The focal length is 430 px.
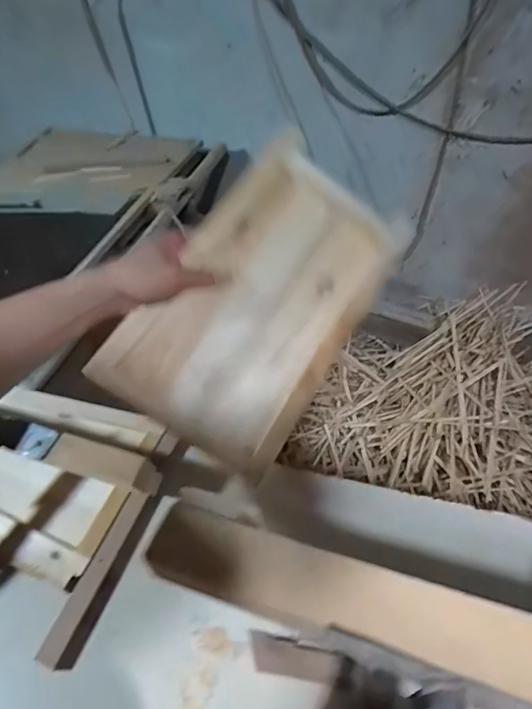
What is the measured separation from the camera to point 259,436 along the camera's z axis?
0.52 metres

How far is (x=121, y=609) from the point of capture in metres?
0.55

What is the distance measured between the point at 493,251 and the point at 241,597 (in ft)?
6.60

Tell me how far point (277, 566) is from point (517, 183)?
197.1 cm

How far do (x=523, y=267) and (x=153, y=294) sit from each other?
1.97 m

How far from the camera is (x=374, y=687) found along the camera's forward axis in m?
0.46

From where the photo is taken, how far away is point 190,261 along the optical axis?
527mm

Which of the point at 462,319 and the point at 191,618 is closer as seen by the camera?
the point at 191,618

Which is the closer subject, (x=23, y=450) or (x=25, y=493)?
(x=23, y=450)

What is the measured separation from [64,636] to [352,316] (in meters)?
0.53

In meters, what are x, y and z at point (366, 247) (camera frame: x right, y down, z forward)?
(0.121, -0.129, 0.522)

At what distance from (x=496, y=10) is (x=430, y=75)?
1.094 ft

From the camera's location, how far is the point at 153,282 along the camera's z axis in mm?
476

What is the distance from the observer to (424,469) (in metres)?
1.12

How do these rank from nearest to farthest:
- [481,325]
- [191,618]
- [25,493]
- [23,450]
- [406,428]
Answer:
[191,618] < [23,450] < [25,493] < [406,428] < [481,325]

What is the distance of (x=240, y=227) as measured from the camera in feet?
1.75

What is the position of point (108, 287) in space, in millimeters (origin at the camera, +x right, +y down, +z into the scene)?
(-166, -71, 457)

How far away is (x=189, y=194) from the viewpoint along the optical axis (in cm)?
142.7

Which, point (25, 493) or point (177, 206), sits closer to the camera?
point (25, 493)

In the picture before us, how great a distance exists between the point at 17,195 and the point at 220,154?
0.76m

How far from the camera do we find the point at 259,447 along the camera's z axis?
1.679 ft

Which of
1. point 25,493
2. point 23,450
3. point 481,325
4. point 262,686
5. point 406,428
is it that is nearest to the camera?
point 262,686

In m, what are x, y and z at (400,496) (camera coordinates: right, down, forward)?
(0.190, 0.200, 0.613)
